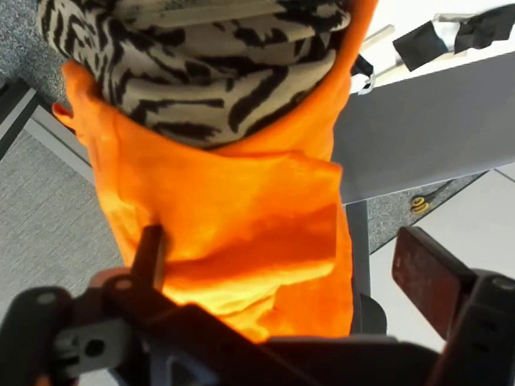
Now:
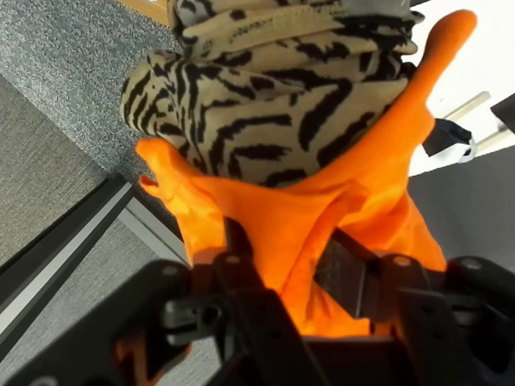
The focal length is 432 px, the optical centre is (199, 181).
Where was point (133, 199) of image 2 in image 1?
[38, 107]
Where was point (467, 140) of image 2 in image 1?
[369, 74]
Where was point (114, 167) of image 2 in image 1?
[14, 71]
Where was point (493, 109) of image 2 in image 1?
[395, 43]
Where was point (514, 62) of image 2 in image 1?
out of view
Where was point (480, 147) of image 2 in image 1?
[378, 79]
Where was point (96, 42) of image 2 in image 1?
out of view
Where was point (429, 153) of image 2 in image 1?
hidden
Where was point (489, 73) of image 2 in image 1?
[396, 7]
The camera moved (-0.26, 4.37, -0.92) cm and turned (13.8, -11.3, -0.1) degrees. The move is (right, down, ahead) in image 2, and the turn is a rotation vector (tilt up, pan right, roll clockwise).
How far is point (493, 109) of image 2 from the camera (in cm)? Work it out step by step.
Same point in image 1: (395, 43)
Lens distortion: small
Corrected for the turn = (395, 43) rotated by (-13.8, 11.3, 0.1) degrees = (496, 143)
Disparity in y = 143 - 109 = 34 px
Pixels from centre = 143 - 181 = -38 px
Depth = (focal length * move down - pixels from centre * move ahead) / disparity = (432 * 4.37 - (-38) * (-0.92)) / 34 = (1887.84 - 34.96) / 34 = 1852.88 / 34 = 54.5 cm
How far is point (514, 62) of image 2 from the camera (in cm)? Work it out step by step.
Same point in image 1: out of view, so can't triangulate
Depth by eye ~ 52.6 cm
